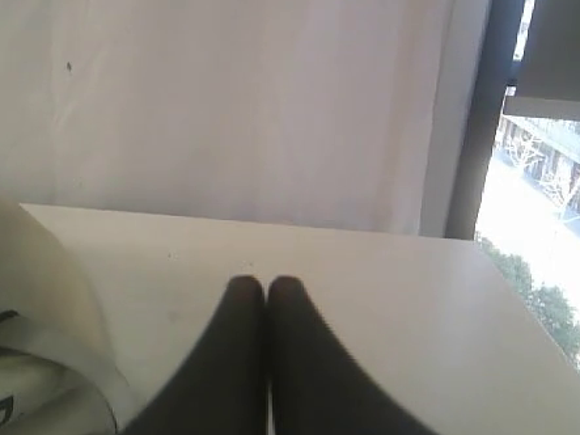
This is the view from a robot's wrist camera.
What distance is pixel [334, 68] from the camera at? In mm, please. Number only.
796
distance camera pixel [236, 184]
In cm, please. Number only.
83.5
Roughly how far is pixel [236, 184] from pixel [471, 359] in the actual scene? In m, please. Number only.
0.382
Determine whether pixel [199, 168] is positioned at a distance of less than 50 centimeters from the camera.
No.
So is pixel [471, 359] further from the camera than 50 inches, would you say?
No.
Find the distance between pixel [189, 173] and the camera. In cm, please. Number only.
81.9
